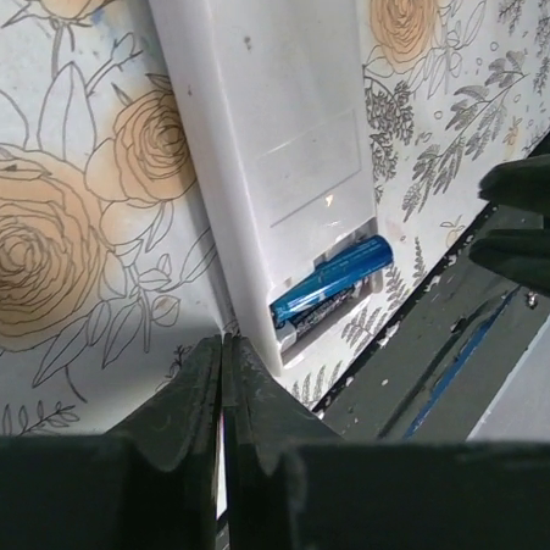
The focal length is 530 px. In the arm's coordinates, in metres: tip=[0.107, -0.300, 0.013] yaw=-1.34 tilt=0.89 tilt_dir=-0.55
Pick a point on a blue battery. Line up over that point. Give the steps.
Blue battery: at (366, 257)
Where the gripper would land: (215, 343)
Offset right in the image ≈ 0.041 m
Offset up in the image ≈ 0.022 m
Image right, in the arm's axes = (cos(yaw), sin(yaw)) = (cos(-1.34), sin(-1.34)) = (0.229, -0.973)
Image up, in the arm's axes = (-sin(yaw), cos(yaw)) = (0.973, 0.229)
Move = offset right × image right + offset up × image up = 0.041 × (0.229, -0.973) + 0.022 × (0.973, 0.229) = (0.031, -0.035) m
Goal = tip + move = (0.107, -0.300) + (0.031, -0.035) = (0.138, -0.335) m
Distance to move = √(0.031² + (-0.035)²) = 0.047 m
Lined up already (within 0.02 m)? 0.047 ≥ 0.02, so no
